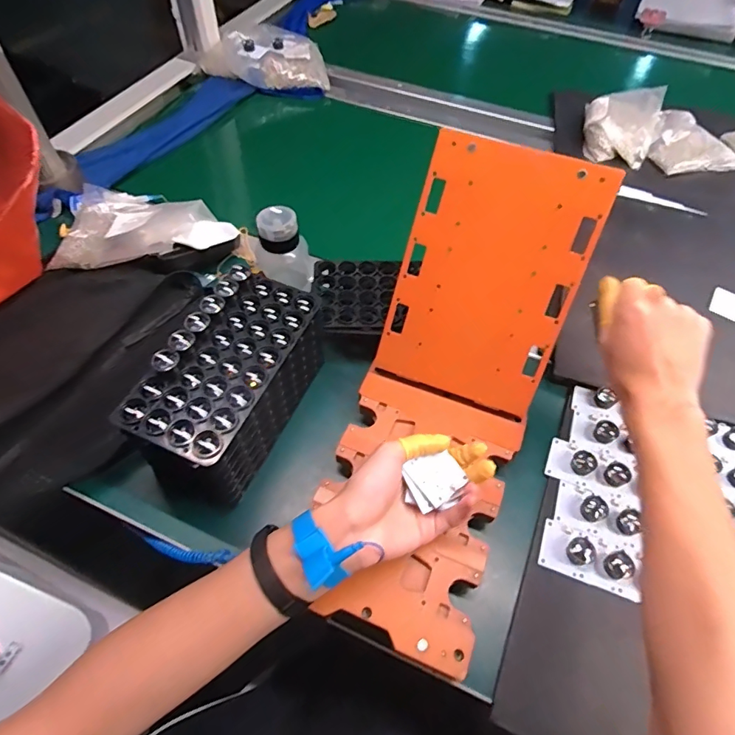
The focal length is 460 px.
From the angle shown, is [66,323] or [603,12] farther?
[603,12]

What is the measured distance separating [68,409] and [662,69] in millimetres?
1386

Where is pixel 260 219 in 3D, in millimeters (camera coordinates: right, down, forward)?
(-118, -162, 508)

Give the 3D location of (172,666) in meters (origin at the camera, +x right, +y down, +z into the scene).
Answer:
(-0.141, 0.217, 0.336)

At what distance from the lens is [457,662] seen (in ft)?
1.16

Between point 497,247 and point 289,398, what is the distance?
252 millimetres

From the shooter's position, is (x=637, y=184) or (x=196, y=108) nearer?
(x=637, y=184)

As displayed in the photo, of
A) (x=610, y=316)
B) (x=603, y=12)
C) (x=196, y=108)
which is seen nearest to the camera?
(x=610, y=316)

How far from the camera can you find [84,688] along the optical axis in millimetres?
329

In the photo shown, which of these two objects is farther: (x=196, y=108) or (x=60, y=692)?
(x=196, y=108)

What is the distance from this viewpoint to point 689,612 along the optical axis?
271mm

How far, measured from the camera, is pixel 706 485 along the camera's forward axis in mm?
312

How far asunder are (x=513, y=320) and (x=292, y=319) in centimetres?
21.0

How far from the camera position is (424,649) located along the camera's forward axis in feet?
1.17

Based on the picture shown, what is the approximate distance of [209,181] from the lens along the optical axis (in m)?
0.89

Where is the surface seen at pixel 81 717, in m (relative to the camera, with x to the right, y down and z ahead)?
(-0.198, 0.242, 0.320)

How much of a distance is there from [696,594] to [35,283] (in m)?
0.69

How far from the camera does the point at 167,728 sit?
541 mm

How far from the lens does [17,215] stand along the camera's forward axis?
483 mm

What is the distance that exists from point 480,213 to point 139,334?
1.239 feet

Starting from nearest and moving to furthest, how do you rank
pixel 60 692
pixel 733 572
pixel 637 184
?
1. pixel 733 572
2. pixel 60 692
3. pixel 637 184

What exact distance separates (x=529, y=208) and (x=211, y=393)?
32.0 cm

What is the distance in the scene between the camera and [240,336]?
0.43 m
